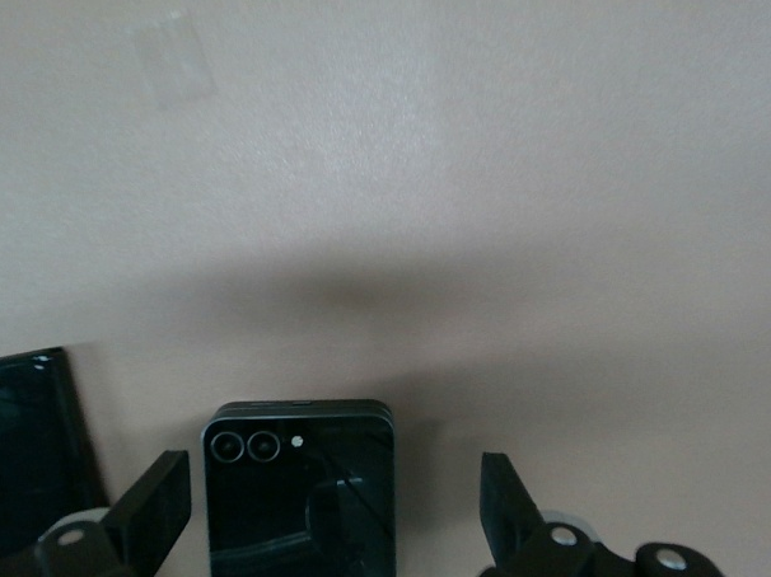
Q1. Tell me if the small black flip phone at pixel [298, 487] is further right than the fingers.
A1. Nope

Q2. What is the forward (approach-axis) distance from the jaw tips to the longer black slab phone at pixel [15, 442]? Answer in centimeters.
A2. 1.7

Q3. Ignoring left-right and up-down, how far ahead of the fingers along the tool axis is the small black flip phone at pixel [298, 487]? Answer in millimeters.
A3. 9

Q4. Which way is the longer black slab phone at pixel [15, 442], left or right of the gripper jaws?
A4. left

